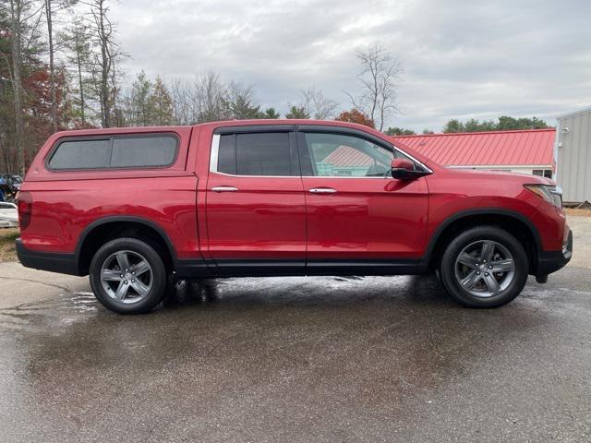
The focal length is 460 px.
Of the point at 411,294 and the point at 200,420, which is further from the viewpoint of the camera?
the point at 411,294

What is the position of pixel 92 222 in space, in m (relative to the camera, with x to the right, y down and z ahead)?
(-2.01, 0.01, 4.52)

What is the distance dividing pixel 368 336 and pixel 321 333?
41cm

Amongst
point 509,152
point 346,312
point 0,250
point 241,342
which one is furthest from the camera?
point 509,152

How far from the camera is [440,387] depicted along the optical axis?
3018mm

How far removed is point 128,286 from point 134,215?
776mm

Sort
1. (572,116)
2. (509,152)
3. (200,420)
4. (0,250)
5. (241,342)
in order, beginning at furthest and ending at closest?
(509,152), (572,116), (0,250), (241,342), (200,420)

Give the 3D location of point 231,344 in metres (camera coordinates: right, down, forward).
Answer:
(-0.54, 1.04, 3.85)

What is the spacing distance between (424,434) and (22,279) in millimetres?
6135

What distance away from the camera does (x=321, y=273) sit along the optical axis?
459 centimetres

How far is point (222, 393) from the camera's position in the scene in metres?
3.00

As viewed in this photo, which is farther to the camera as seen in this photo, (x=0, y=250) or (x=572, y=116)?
(x=572, y=116)

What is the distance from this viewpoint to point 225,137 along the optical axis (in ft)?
15.1

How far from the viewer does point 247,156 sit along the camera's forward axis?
179 inches

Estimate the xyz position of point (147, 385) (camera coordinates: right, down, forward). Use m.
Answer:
(-1.02, 1.13, 3.14)

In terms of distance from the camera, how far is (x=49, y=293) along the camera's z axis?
5.71m

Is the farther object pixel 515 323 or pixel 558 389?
pixel 515 323

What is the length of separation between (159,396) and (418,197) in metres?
2.87

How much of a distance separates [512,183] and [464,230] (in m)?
0.64

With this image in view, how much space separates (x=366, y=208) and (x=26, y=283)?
15.9 ft

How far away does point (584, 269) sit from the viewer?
6500mm

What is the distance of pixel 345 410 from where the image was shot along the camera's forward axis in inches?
108

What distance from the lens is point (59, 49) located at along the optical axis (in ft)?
87.5
